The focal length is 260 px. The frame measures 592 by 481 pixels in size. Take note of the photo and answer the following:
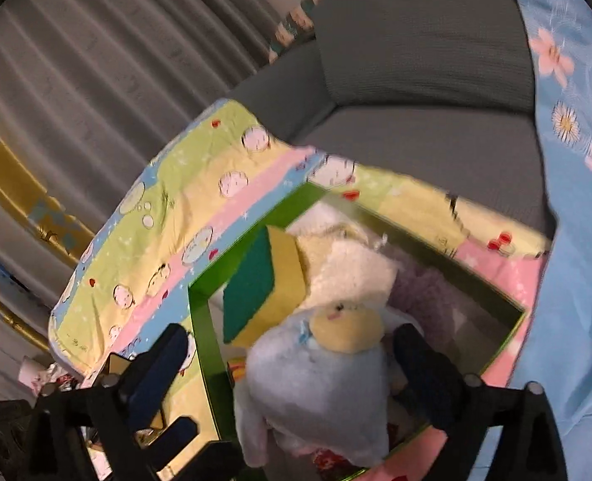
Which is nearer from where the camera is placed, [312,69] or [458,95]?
[458,95]

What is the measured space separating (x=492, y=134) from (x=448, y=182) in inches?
5.63

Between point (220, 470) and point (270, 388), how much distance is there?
4.4 cm

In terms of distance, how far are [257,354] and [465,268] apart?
12.9 cm

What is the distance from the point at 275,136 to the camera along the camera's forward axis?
0.65 meters

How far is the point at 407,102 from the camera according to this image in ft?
1.54

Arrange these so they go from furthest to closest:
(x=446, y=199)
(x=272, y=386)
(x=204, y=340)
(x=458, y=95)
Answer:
(x=458, y=95)
(x=446, y=199)
(x=204, y=340)
(x=272, y=386)

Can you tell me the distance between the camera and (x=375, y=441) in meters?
0.08

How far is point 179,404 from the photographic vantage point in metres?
0.28

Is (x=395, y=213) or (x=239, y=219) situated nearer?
(x=395, y=213)

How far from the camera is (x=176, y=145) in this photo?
603mm

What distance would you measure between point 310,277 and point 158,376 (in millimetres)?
119

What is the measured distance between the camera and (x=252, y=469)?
12.5 centimetres

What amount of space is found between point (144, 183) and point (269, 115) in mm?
396

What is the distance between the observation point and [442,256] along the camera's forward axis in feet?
0.50

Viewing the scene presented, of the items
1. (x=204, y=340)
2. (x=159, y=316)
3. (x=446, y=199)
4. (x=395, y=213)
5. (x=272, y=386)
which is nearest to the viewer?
(x=272, y=386)

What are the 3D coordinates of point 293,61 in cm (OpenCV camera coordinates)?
(-0.6, -56.0, 66.2)

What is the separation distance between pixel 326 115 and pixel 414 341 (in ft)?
2.39

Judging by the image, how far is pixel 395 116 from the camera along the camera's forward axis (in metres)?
0.48

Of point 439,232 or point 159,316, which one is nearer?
point 439,232

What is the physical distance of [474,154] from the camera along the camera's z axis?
0.29 meters

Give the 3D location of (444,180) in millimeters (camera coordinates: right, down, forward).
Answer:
(195, -81, 292)

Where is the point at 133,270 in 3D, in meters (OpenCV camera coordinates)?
(-0.439, 0.077, 0.593)
